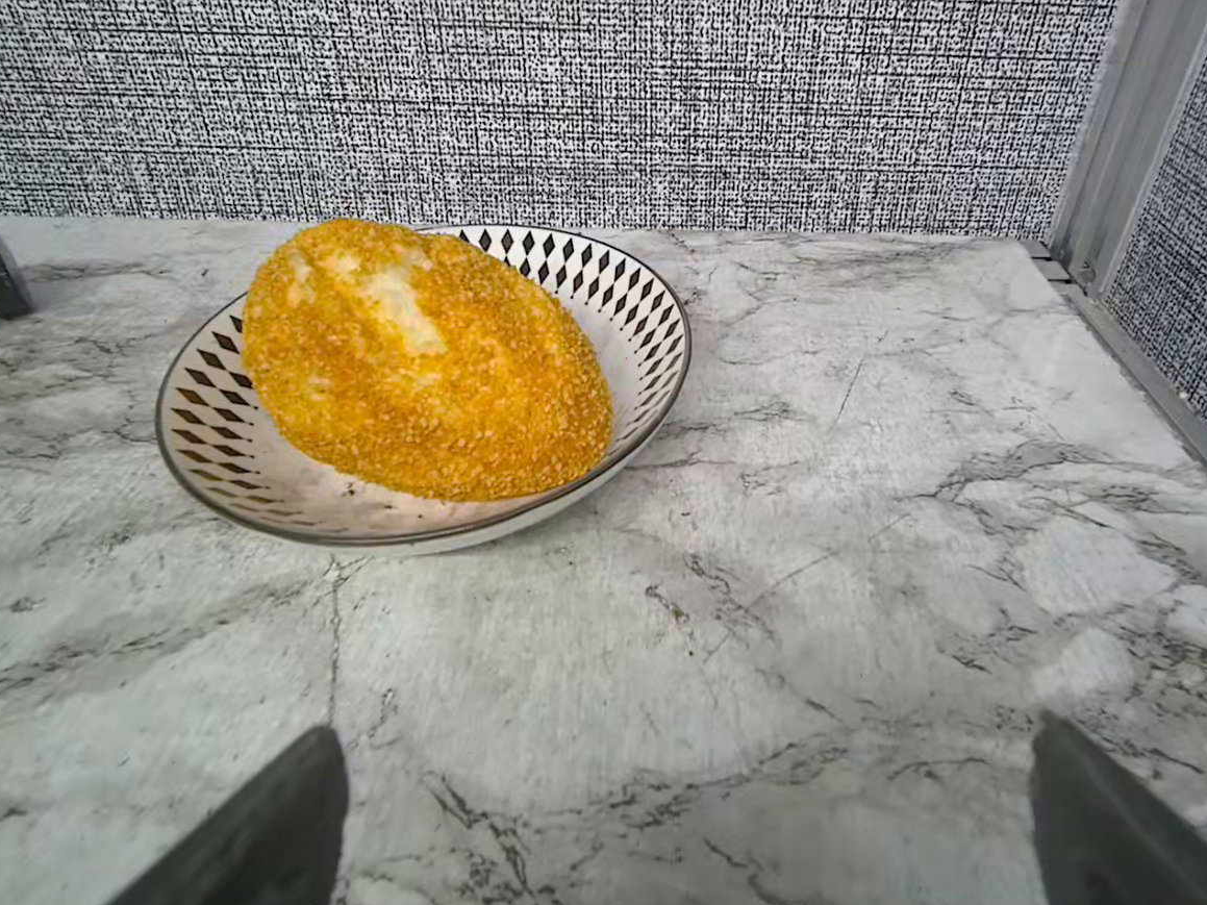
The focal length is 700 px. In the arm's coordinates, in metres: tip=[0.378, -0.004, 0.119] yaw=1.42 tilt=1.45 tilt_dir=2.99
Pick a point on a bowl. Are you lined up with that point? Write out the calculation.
Bowl: pixel (227, 440)
Spot straight below the gripper: below the picture
Error right in the picture: about -0.180 m
Error up in the picture: about 0.158 m
Picture right, in the arm's axes = (cos(yaw), sin(yaw)) = (cos(1.42), sin(1.42)) = (0.150, 0.989)
Picture up, in the arm's axes = (-sin(yaw), cos(yaw)) = (-0.989, 0.150)
Move = error right * picture right + error up * picture up = -0.180 * (0.150, 0.989) + 0.158 * (-0.989, 0.150) = (-0.183, -0.154) m
Goal = tip + move = (0.378, -0.004) + (-0.183, -0.154) = (0.195, -0.158) m
Distance to move = sqrt((-0.183)^2 + (-0.154)^2) = 0.239 m
Lined up (within 0.02 m)? 0.239 >= 0.02, so no
